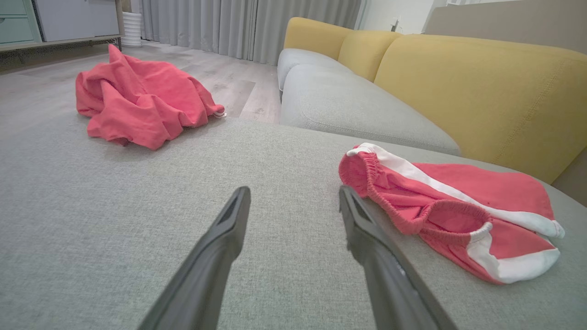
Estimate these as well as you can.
Q: Is the separation between pixel (253, 108) and the camera under 1000 mm? (yes/no)
A: no
Q: How long would a straight line from pixel (141, 66) to pixel (267, 305) be?
A: Roughly 393 mm in a straight line.
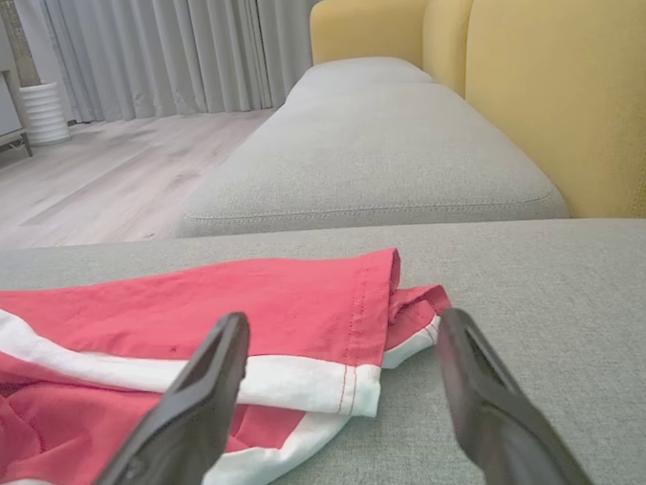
Q: Is the separation between pixel (210, 222) and the camera under 1000 mm? (yes/no)
A: yes
Q: How long would a straight line from pixel (282, 444) to pixel (210, 222) be?
A: Roughly 486 mm in a straight line.
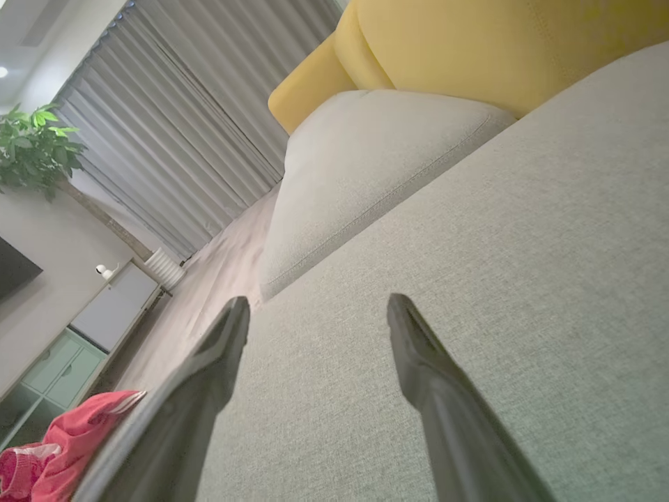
Q: Is the separation between pixel (109, 229) and the camera under 6100 mm? (yes/no)
A: yes
Q: How long would a straight line from pixel (109, 229) to pixel (493, 66) be?
A: Roughly 3674 mm in a straight line.
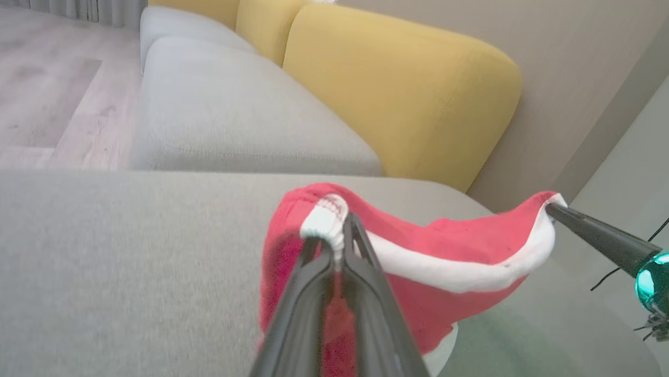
Q: Is the separation between pixel (100, 193) and the camera under 530 mm? (yes/no)
A: yes
Q: How long would a straight line from pixel (606, 145) to pixel (467, 41) be?
A: Roughly 510 mm in a straight line.
